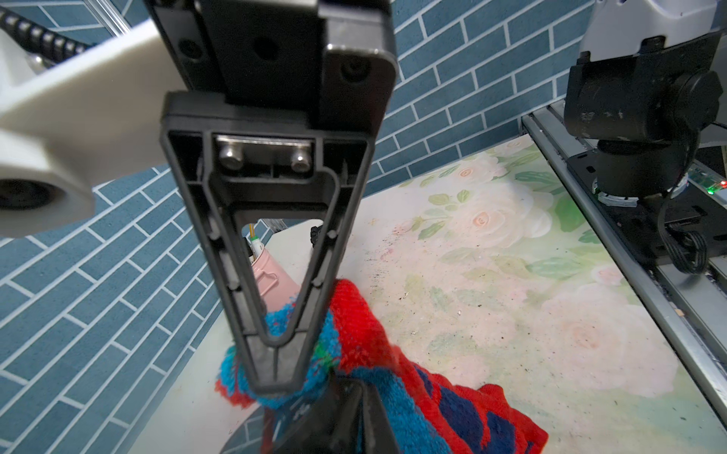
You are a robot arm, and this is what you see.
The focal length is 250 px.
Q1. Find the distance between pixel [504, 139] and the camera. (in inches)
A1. Approx. 21.7 inches

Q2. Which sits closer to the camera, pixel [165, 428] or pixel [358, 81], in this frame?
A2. Pixel [358, 81]

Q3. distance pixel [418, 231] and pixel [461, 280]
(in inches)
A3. Approx. 5.2 inches

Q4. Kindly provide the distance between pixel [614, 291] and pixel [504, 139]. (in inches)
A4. Approx. 16.3 inches

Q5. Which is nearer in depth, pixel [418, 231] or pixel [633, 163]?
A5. Pixel [633, 163]

